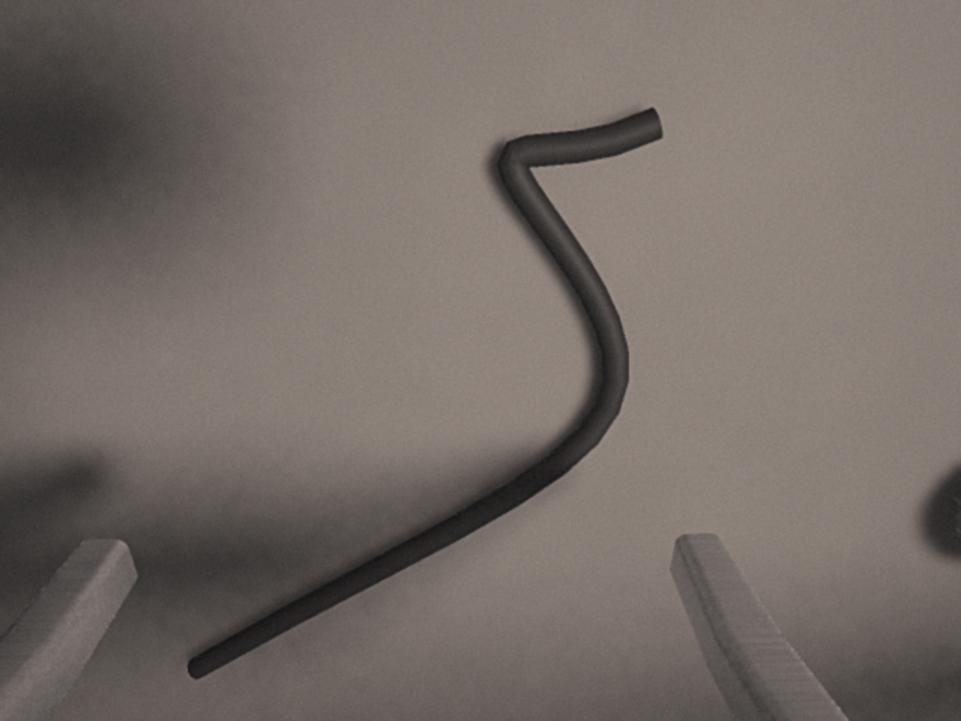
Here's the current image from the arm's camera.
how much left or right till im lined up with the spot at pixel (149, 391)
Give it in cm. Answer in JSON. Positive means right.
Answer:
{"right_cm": -6}
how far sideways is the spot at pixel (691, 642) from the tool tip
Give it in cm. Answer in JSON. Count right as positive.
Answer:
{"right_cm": 7}
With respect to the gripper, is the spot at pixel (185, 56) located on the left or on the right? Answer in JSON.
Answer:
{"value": "left"}
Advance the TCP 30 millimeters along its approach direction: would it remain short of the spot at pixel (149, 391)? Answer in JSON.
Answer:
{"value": true}
